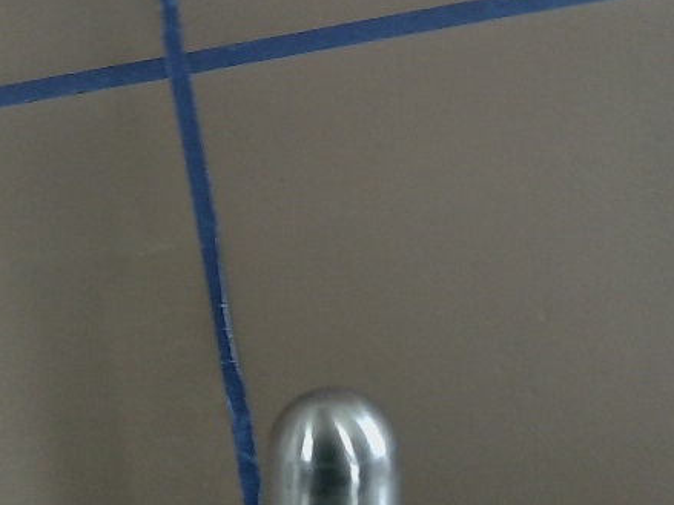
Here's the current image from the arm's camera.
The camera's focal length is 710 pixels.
Input: what's the real distance the surface at (418, 435) to the surface at (142, 442)
I need it in mm.
Output: 126 mm
Input: how far away is the surface at (75, 366) from the surface at (458, 126)
I need it in mm.
Output: 204 mm
Input: Straight-line distance, the surface at (59, 204) to the surface at (97, 224) (mm)?
Output: 20 mm
Input: Camera distance of the surface at (407, 71) (mm)?
Output: 317 mm
Input: depth of the surface at (142, 442)
I need it in mm.
Output: 324 mm
Input: So how far away from us is the surface at (75, 366) in this picture (mm)?
Output: 323 mm
Input: Depth of the surface at (59, 204) from the viewer (mm)?
Output: 320 mm
Input: Give the depth of the surface at (458, 126) relative to the camera. I need it in mm.
Output: 318 mm
